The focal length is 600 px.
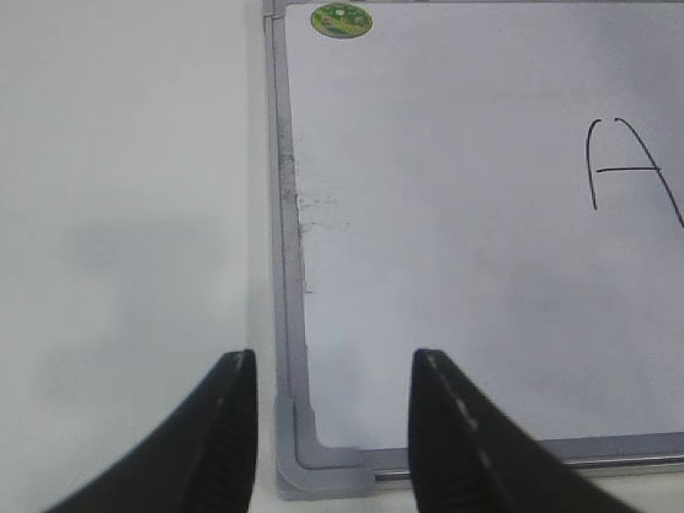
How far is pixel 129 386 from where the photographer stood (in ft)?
1.049

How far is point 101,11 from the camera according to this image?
1.709ft

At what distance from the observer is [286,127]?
0.441m

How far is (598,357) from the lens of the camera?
34.5cm

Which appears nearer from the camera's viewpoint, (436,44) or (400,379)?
(400,379)

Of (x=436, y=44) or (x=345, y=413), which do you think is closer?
(x=345, y=413)

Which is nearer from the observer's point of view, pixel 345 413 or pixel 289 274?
pixel 345 413

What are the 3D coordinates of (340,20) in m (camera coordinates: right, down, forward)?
(-0.002, -0.206, 0.523)

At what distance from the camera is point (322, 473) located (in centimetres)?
29.1

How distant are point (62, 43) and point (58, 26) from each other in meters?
0.025

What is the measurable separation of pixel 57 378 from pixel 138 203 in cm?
12.5

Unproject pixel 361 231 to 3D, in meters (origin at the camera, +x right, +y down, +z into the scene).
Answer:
(0.012, -0.016, 0.385)

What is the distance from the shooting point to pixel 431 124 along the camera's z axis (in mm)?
450

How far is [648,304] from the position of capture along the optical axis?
1.211 ft

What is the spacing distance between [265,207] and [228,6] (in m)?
0.242

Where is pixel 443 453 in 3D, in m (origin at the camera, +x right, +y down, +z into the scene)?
(0.015, 0.030, 0.094)

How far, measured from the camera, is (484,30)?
1.732 feet

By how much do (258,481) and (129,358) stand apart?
0.322 feet

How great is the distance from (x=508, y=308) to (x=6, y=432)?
0.276 m

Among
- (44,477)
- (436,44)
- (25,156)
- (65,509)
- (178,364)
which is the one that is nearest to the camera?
(65,509)

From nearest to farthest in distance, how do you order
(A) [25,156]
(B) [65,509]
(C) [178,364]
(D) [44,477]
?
(B) [65,509], (D) [44,477], (C) [178,364], (A) [25,156]

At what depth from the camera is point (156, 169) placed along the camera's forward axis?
414mm

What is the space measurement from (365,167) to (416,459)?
323 mm
